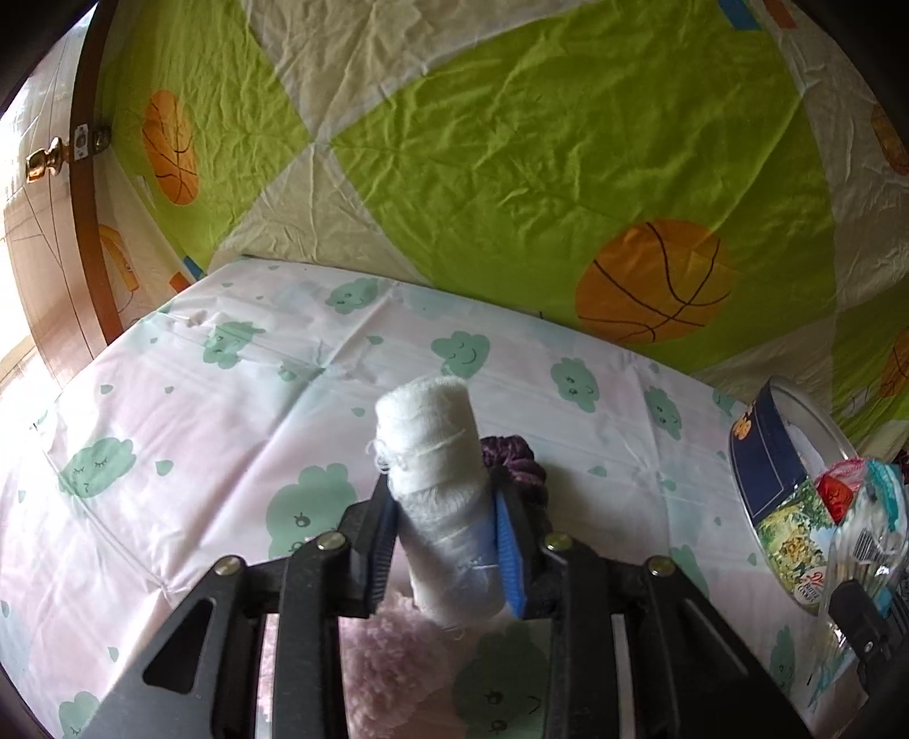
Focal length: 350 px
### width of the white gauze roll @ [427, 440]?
1.0 in

